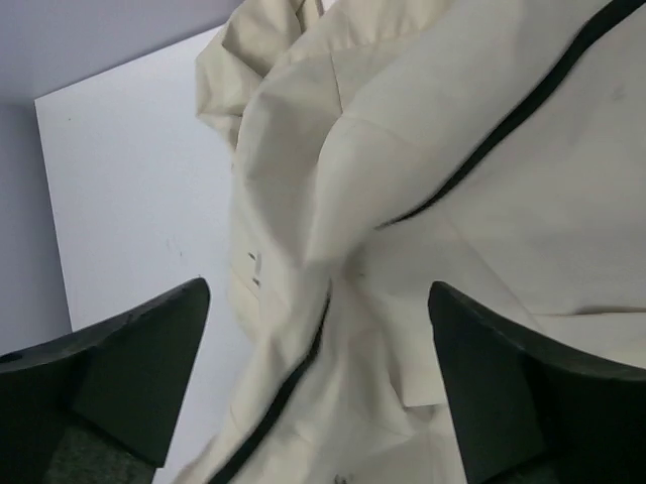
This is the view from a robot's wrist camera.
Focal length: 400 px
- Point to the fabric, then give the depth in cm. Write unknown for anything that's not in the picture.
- (454, 202), 26.8 centimeters
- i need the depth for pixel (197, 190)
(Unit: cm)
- About 48.4 centimeters
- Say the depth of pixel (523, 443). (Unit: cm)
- About 7.6 centimeters
